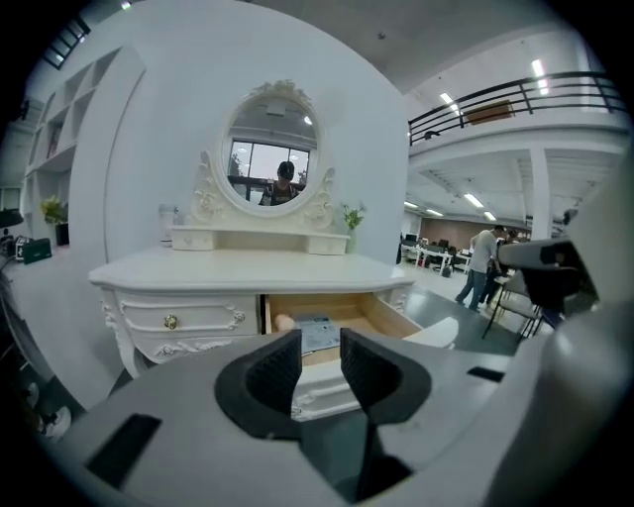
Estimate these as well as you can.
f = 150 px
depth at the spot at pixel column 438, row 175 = 292 cm.
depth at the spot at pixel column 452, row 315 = 170 cm.
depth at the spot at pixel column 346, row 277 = 39 cm.
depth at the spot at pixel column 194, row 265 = 34 cm.
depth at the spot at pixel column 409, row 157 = 270 cm.
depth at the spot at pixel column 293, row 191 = 69 cm.
